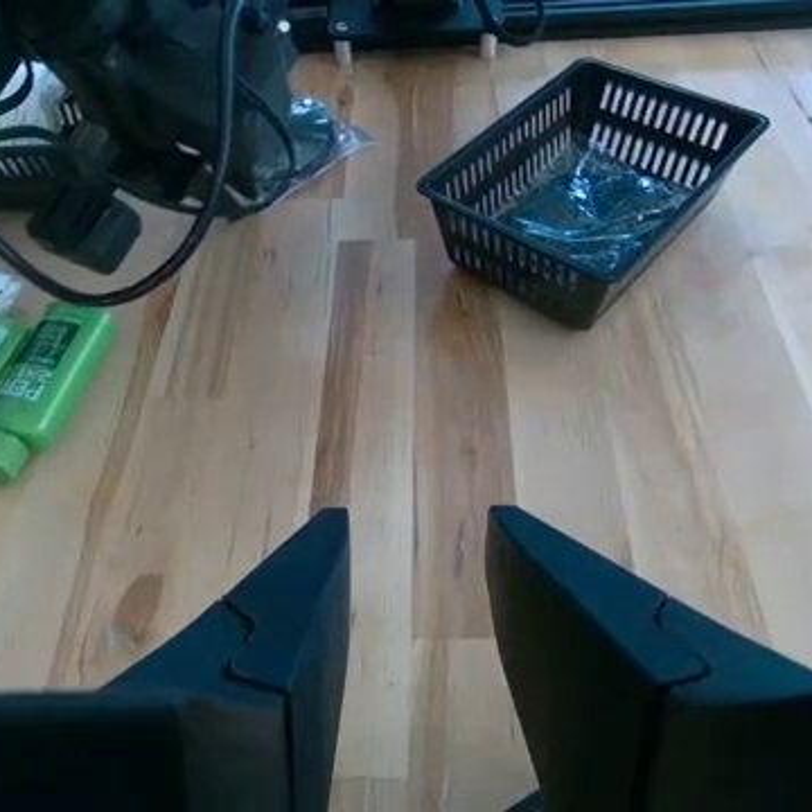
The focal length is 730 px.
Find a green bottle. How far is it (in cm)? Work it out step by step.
Position in the image: (21, 418)
Edge pixels: (9, 370), (72, 413)
Size in the image = √((72 - 9)² + (413 - 370)²) = 76 px
Real size ≈ 3.7 cm
Distance from the camera = focal length · real size / size in the image = 730 · 3.7 / 76 = 35.5 cm
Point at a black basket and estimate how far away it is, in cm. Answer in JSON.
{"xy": [677, 134], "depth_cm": 40.2}
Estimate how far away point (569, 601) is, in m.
0.074
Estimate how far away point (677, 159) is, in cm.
40.7
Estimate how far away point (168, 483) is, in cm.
32.7
